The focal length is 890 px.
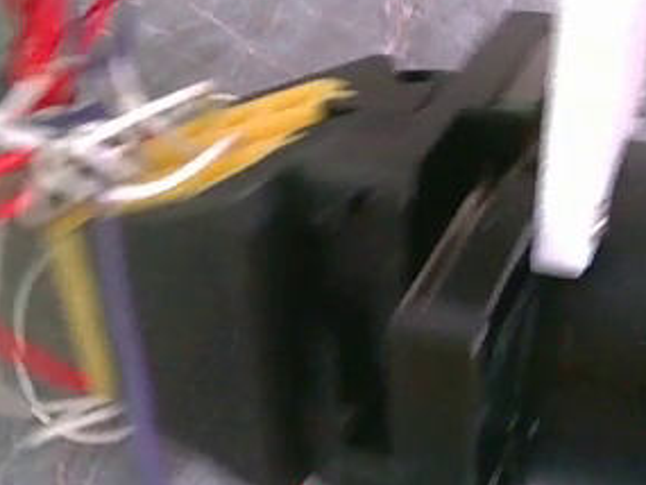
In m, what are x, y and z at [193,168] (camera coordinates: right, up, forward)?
(-0.019, 0.011, 0.133)

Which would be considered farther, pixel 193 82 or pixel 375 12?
pixel 375 12

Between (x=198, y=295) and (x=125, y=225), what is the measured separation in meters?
0.015

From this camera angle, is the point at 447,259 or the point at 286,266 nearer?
the point at 447,259

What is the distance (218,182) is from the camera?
5.05 inches

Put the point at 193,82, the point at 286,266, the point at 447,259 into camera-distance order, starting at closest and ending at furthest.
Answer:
the point at 447,259 → the point at 286,266 → the point at 193,82

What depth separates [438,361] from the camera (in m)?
0.094

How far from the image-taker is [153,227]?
12.8 centimetres

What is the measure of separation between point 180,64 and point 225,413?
118 millimetres

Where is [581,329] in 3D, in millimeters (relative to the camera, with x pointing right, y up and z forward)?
(33, -11, 116)

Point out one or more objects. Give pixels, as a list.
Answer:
- purple wire (153,472)

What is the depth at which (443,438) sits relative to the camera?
0.099 metres

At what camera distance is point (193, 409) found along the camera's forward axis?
0.474ft

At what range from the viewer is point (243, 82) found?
0.236 metres

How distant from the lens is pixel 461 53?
26.9 cm

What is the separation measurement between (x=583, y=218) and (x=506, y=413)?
2.5 cm

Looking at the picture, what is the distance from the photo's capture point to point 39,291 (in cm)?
19.5

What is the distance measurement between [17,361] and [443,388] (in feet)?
0.397
